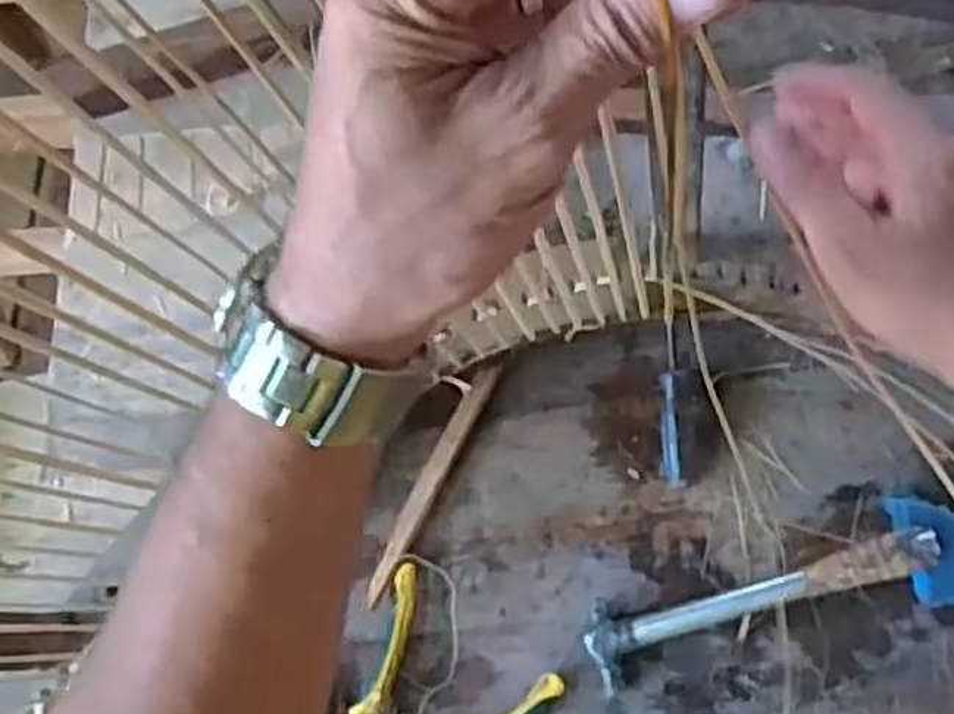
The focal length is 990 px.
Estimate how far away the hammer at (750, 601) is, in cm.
64.2
